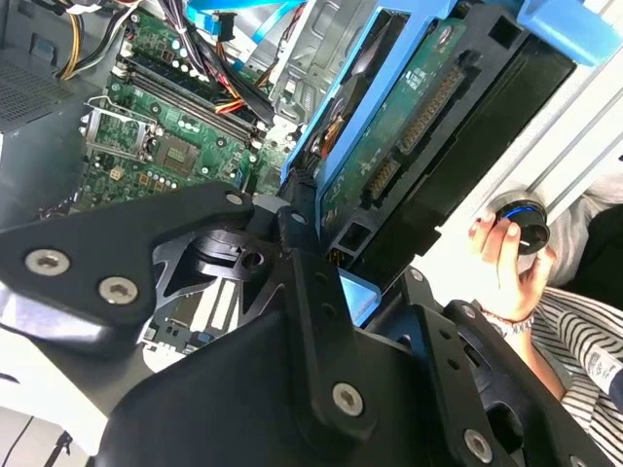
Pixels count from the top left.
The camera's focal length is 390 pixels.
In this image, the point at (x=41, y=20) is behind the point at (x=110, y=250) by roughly 300 mm.
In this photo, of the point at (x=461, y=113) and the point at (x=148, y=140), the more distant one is the point at (x=148, y=140).
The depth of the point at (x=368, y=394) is 66 mm.
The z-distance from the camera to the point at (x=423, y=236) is 113 mm.
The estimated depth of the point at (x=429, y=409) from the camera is 74 mm.
